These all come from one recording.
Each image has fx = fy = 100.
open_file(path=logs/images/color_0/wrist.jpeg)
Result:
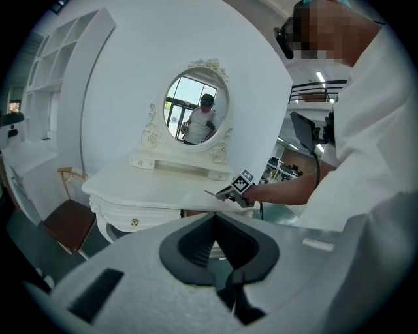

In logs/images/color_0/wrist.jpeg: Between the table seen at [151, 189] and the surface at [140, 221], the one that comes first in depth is the surface at [140, 221].
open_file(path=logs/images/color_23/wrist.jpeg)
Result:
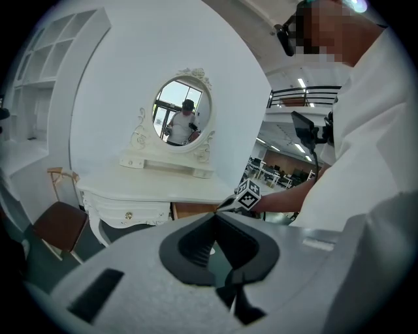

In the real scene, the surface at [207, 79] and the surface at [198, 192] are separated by 88.0cm, point to point.
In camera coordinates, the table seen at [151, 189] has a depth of 46.8cm.
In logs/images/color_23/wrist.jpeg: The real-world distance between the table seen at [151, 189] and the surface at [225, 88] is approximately 98.9cm.
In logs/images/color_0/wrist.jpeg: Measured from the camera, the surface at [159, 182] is 51.3cm away.
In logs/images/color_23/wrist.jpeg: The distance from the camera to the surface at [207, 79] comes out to 65.6cm.
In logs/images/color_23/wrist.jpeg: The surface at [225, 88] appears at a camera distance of 76.1cm.
